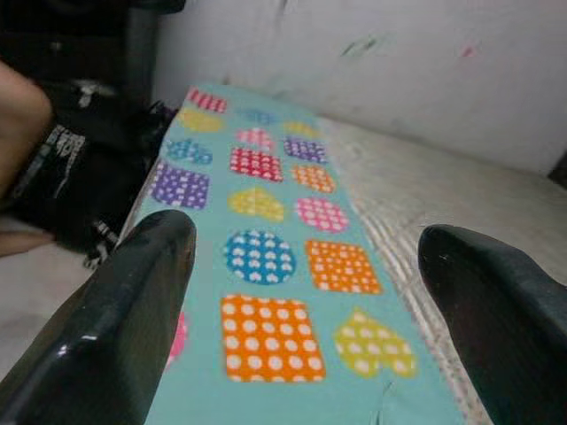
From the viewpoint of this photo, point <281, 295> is 57 cm away.
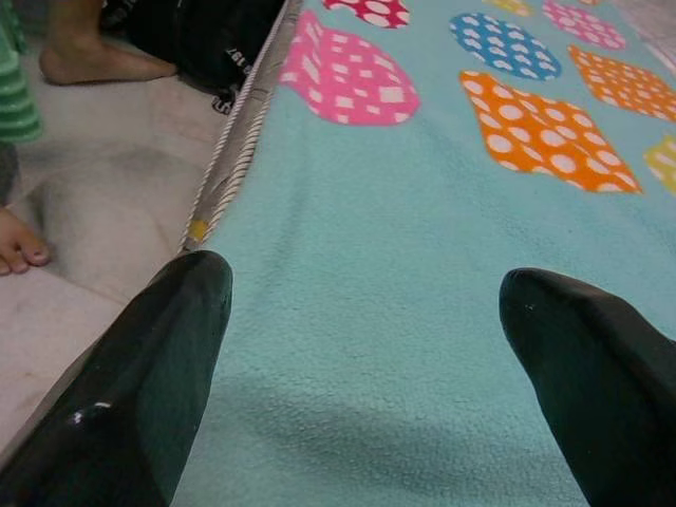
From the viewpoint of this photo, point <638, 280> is 25 cm away.
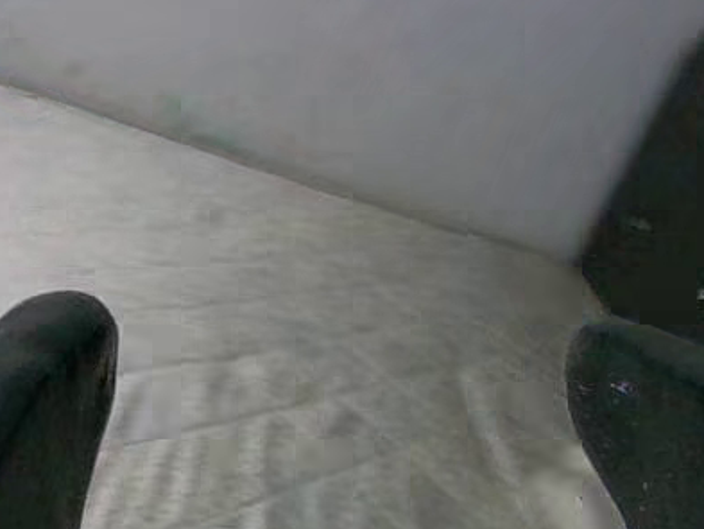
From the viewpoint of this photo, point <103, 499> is 56 cm away.
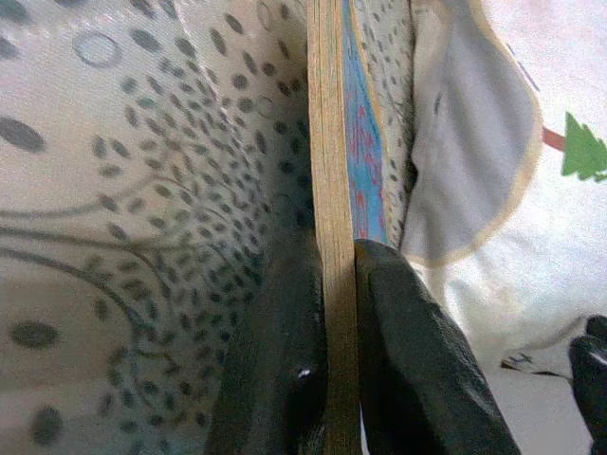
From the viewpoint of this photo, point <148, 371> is 9 cm away.
